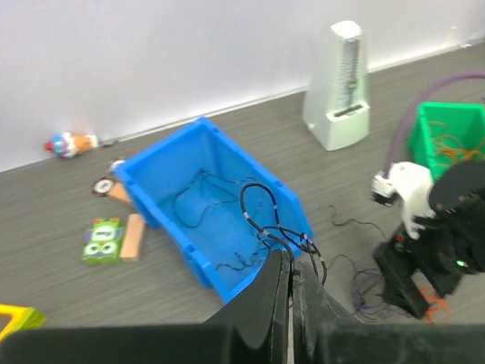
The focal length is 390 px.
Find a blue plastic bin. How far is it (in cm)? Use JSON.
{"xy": [185, 176], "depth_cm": 61.6}
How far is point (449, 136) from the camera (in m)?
0.710
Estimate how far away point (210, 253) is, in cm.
58.1
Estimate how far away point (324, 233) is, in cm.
61.0
